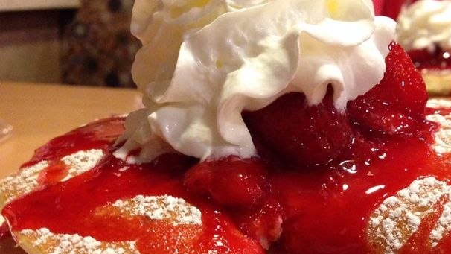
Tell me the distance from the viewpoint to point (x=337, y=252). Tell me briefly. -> Approximately 223 mm.
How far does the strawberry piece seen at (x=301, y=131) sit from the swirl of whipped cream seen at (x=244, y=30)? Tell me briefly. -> roughly 29 mm
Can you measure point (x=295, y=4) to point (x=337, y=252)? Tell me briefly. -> Around 62 mm, point to point.
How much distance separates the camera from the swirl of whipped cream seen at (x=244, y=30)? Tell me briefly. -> The depth is 230 mm.
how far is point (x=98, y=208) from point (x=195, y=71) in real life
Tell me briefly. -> Looks like 41 mm.
